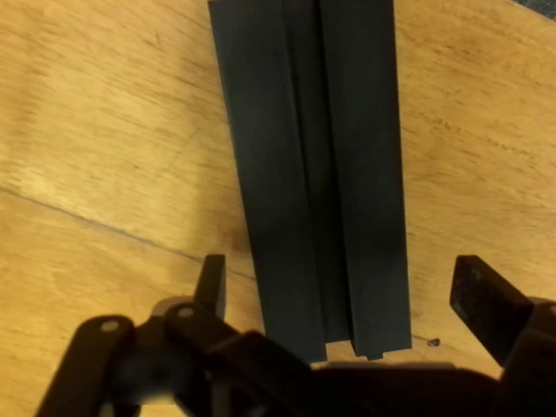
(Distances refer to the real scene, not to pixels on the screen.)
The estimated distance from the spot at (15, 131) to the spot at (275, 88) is 10 cm.
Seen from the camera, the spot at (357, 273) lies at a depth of 18 cm.
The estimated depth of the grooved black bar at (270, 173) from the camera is 17 cm.
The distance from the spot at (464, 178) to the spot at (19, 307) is 20 cm.
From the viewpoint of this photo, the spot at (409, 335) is 19 cm away.
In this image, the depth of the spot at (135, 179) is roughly 18 cm.
